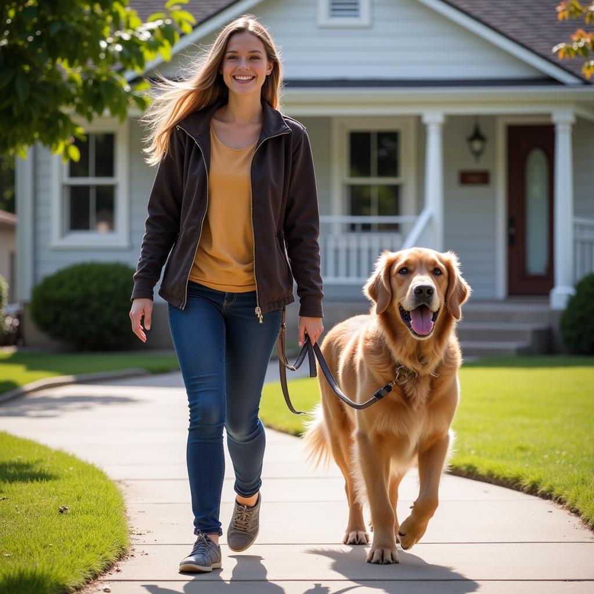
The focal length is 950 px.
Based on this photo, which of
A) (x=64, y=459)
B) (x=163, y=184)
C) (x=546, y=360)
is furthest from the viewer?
(x=546, y=360)

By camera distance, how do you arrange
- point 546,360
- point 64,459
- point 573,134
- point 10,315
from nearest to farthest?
1. point 64,459
2. point 546,360
3. point 573,134
4. point 10,315

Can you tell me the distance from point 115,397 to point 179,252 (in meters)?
6.32

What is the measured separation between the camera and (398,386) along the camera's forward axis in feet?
14.1

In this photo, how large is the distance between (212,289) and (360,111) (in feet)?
39.7

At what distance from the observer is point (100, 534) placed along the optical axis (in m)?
4.28

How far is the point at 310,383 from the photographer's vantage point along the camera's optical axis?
1113 centimetres

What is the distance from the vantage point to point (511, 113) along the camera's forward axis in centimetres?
1555

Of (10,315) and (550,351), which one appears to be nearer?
(550,351)

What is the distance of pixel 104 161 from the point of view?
17094 mm

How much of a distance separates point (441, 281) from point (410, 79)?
12447 millimetres

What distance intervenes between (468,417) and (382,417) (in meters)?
4.20

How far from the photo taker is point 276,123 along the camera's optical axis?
13.8 feet

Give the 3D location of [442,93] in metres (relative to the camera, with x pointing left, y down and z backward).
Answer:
(-2.33, -3.26, -15.30)

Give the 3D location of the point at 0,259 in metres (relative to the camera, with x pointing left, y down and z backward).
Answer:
(11.48, -1.45, -36.91)

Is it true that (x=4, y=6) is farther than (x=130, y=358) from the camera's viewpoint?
No

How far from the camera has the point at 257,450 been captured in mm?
4234

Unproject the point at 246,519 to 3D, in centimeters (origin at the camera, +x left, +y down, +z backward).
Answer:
(23, 99, -426)

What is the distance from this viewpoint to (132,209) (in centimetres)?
1692

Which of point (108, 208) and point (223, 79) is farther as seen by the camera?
point (108, 208)

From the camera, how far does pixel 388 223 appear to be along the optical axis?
16578 mm

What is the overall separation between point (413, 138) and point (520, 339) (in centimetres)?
443

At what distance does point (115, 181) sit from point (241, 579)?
13.7 metres
